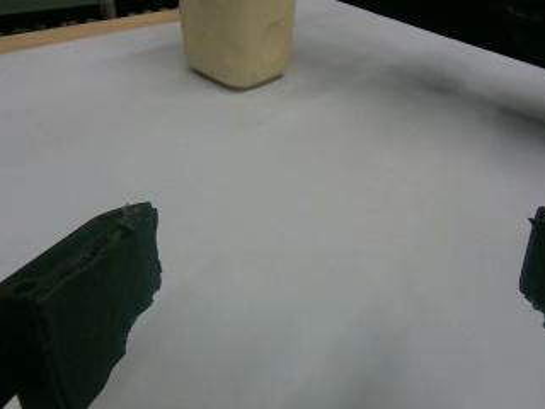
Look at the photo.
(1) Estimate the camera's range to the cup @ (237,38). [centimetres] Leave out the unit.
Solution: 30.7
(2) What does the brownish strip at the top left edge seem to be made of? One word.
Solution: Wood
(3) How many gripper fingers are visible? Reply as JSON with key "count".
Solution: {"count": 2}
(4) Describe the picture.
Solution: A robot gripper's two dark, rough-edged fingers are over a white surface, with a cream-colored object standing near the top.
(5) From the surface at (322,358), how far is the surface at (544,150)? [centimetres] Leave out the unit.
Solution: 29.9
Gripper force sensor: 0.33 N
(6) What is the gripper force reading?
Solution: 0.33 N
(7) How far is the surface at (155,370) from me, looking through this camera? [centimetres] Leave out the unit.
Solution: 15.5
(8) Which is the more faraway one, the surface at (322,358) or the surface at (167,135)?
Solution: surface at (167,135)
